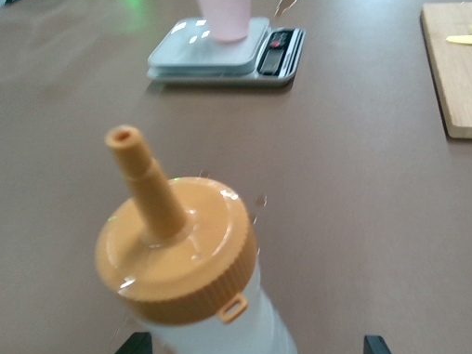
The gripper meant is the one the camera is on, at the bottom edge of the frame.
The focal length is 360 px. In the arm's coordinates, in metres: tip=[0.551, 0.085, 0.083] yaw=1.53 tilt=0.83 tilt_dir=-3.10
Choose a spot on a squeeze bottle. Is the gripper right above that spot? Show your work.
Squeeze bottle: at (203, 302)
Spot straight below the gripper: (261, 342)
Gap right in the image ~ -0.011 m
Gap up in the image ~ -0.007 m (as if seen from straight overhead; perspective puts the point's pixel above the landing spot)
Image right, in the arm's axes = (cos(yaw), sin(yaw)) = (cos(1.53), sin(1.53)) = (0.041, 0.999)
Image up, in the arm's axes = (-sin(yaw), cos(yaw)) = (-0.999, 0.041)
Move = gap right * image right + gap up * image up = -0.011 * (0.041, 0.999) + (-0.007) * (-0.999, 0.041) = (0.007, -0.011) m
New position = tip + move = (0.551, 0.085) + (0.007, -0.011) = (0.558, 0.074) m
Distance to move = sqrt(0.007**2 + (-0.011)**2) = 0.013 m
Lined up (within 0.02 m)? 0.013 < 0.02, so yes
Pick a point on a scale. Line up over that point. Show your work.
Scale: at (224, 52)
Spot straight below the gripper: (261, 342)
Gap right in the image ~ -0.068 m
Gap up in the image ~ 0.415 m
Image right, in the arm's axes = (cos(yaw), sin(yaw)) = (cos(1.53), sin(1.53)) = (0.041, 0.999)
Image up, in the arm's axes = (-sin(yaw), cos(yaw)) = (-0.999, 0.041)
Move = gap right * image right + gap up * image up = -0.068 * (0.041, 0.999) + 0.415 * (-0.999, 0.041) = (-0.417, -0.051) m
New position = tip + move = (0.551, 0.085) + (-0.417, -0.051) = (0.134, 0.034) m
Distance to move = sqrt((-0.417)**2 + (-0.051)**2) = 0.420 m
Lined up before moving (within 0.02 m)? 0.420 >= 0.02, so no
